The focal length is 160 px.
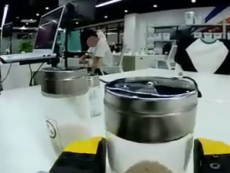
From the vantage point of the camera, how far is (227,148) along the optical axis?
0.247 ft

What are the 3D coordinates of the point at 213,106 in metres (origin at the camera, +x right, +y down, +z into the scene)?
(0.247, 0.059, 0.355)

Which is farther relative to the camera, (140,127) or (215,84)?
(215,84)

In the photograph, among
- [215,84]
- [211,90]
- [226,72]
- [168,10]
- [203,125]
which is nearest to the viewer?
[203,125]

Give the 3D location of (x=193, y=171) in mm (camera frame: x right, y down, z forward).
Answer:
(86, 106, 159)

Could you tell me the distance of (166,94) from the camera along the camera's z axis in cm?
7.1

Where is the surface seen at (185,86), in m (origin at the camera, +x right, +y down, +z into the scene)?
(0.037, 0.000, 0.080)

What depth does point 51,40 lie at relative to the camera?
28.50 inches

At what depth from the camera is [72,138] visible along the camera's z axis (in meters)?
0.160

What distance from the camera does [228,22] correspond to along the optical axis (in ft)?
12.530

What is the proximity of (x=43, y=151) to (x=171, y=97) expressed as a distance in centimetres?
21.6

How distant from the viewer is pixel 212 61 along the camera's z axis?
969 millimetres

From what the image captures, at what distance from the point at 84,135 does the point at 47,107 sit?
4.9cm

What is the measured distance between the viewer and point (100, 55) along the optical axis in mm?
2430

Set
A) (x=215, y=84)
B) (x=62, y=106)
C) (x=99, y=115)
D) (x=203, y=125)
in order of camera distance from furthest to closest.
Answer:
(x=215, y=84) > (x=99, y=115) > (x=203, y=125) > (x=62, y=106)

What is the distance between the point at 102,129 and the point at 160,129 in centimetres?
23.2

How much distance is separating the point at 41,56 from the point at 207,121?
2.226 feet

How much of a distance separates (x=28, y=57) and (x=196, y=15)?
18.194 ft

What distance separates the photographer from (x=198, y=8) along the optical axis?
4442 mm

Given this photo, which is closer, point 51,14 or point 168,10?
point 51,14

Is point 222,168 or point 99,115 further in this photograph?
point 99,115

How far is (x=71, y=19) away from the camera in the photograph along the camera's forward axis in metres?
1.910

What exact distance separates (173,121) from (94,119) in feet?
0.906
